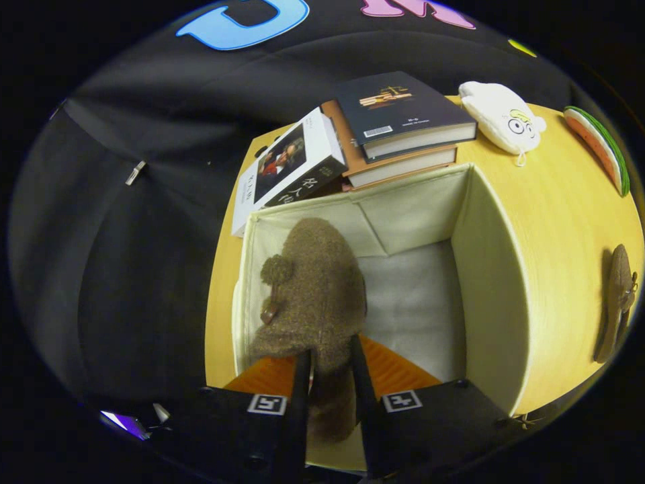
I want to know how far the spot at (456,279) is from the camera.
24 centimetres

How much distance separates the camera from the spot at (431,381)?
7 centimetres

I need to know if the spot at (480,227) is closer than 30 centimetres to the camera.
yes

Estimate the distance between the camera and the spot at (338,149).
29 centimetres

